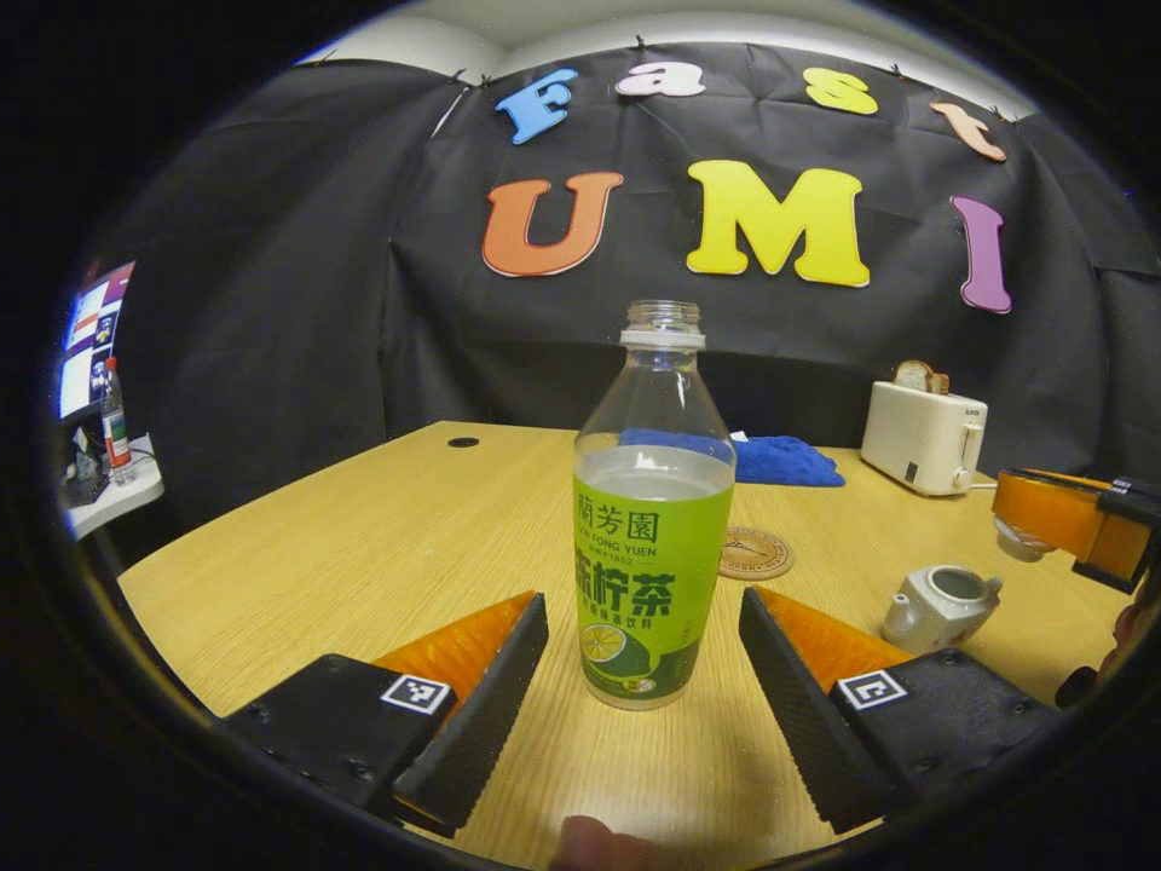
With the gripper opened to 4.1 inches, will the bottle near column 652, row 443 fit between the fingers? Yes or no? yes
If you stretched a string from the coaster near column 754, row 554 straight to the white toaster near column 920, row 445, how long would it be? 13.4 inches
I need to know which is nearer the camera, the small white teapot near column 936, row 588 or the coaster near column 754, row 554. the small white teapot
